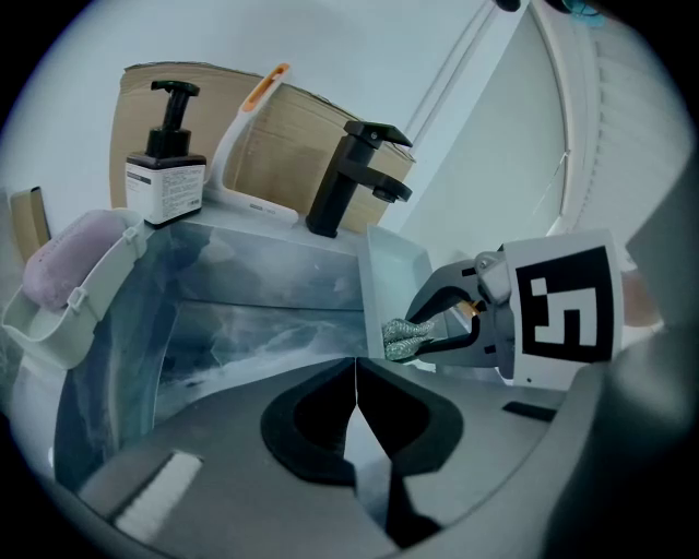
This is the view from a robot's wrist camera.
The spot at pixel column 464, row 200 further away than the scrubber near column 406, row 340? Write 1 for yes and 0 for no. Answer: 1
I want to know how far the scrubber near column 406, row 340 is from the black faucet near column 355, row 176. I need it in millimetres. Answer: 190 millimetres
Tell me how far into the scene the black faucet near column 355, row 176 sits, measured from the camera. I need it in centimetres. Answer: 15.9 centimetres
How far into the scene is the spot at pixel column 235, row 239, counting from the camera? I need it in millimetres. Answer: 171 millimetres
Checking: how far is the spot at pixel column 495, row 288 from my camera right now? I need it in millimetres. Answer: 87 millimetres
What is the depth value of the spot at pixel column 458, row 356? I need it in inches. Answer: 5.3 inches
